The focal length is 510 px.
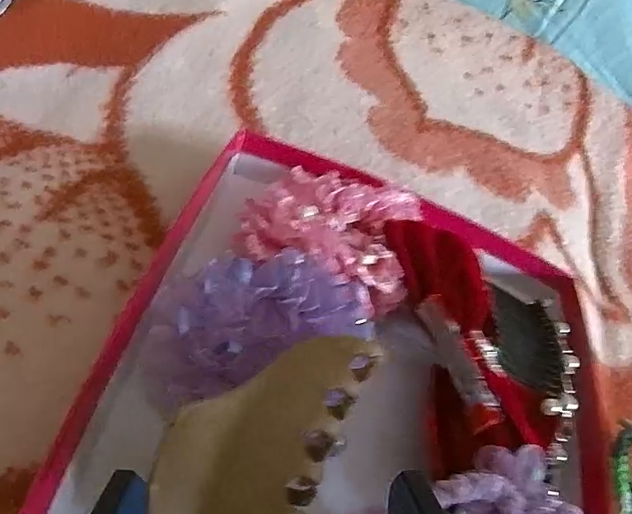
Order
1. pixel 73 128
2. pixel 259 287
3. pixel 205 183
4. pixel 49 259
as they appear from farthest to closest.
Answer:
pixel 73 128
pixel 205 183
pixel 49 259
pixel 259 287

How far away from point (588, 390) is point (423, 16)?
35.5 centimetres

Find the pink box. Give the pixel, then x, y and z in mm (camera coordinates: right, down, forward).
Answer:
(77, 436), at (-72, 53, 136)

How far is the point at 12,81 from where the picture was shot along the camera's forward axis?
0.281 meters

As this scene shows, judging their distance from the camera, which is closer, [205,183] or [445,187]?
[205,183]

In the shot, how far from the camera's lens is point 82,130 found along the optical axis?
10.52 inches

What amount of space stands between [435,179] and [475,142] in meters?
0.074

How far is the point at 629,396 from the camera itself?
0.292 m

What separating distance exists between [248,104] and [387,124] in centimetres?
9.8

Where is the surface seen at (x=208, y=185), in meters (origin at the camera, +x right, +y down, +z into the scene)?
(-0.049, -0.034, 0.230)

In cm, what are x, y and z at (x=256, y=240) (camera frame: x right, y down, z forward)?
(-2.4, -0.7, 20.8)

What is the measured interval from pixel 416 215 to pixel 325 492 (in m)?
0.140

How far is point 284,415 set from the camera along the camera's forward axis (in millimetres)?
143

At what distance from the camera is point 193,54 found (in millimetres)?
345

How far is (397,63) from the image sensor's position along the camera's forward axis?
407 millimetres

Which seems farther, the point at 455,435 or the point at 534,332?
the point at 534,332

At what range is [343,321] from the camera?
0.180 meters

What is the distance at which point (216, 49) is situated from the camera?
14.00 inches
